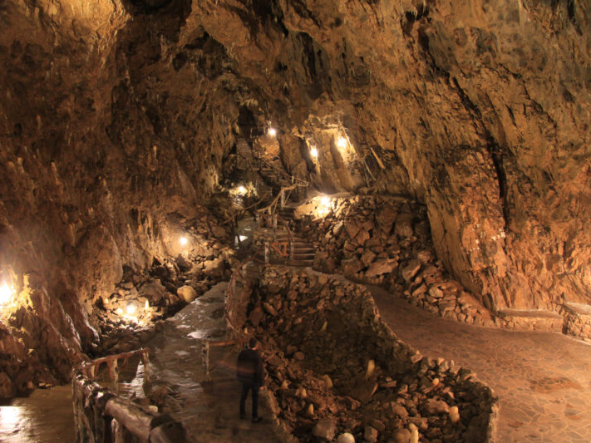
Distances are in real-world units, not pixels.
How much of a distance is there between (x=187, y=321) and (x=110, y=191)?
543 cm

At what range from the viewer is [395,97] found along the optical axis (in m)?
12.9

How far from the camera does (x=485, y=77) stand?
965 centimetres

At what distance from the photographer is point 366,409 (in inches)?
319

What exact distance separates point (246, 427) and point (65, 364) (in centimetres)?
454

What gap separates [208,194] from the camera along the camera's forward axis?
20.2m

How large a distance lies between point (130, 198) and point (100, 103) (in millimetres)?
4102

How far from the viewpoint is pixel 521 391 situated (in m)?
7.37

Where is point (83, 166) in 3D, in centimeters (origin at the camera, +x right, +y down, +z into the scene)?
(-658, -170, 1113)

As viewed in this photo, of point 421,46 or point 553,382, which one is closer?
point 553,382

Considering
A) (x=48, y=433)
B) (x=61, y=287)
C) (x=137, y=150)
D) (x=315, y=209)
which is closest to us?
(x=48, y=433)

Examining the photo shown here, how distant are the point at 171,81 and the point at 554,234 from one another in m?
15.7

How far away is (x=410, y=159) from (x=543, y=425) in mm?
9617

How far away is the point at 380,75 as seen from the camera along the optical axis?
1272cm

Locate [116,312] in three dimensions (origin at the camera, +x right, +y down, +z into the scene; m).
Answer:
(-5.63, 2.88, 11.29)

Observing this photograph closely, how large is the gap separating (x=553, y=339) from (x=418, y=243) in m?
5.08

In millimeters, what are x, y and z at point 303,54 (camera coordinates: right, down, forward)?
(344, -7062, 15280)

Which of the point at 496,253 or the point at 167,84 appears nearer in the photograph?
the point at 496,253

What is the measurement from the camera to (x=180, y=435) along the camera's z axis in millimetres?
2801

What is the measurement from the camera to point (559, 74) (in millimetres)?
8003

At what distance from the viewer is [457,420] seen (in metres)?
6.90

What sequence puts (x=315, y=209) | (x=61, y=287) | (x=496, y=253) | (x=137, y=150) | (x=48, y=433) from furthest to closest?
(x=315, y=209) > (x=137, y=150) > (x=496, y=253) > (x=61, y=287) > (x=48, y=433)

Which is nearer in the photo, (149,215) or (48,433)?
(48,433)
